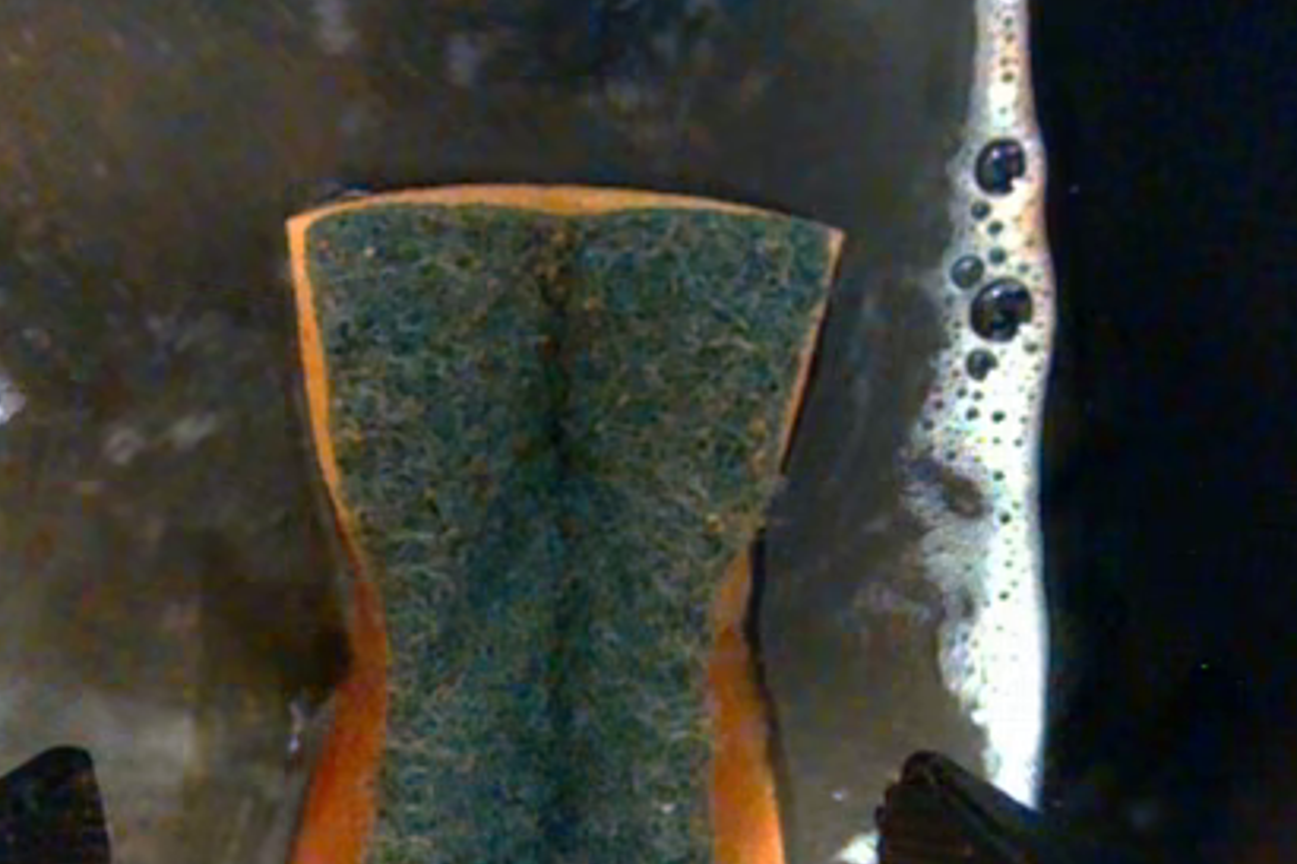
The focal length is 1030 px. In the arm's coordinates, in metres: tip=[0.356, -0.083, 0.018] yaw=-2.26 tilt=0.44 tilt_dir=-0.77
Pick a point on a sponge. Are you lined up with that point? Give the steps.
Sponge: at (561, 333)
Where the gripper would land: (485, 809)
Gap right in the picture ≈ 0.007 m
Gap up in the picture ≈ 0.043 m
Picture right, in the arm's axes = (cos(yaw), sin(yaw)) = (cos(-2.26), sin(-2.26)) = (-0.636, -0.772)
Picture up, in the arm's axes = (-sin(yaw), cos(yaw)) = (0.772, -0.636)
Move = gap right × picture right + gap up × picture up = 0.007 × (-0.636, -0.772) + 0.043 × (0.772, -0.636) = (0.029, -0.033) m
Goal = tip + move = (0.356, -0.083) + (0.029, -0.033) = (0.385, -0.116) m
Length of the move = √(0.029² + (-0.033)²) = 0.044 m
Lined up (within 0.02 m)? 0.044 ≥ 0.02, so no
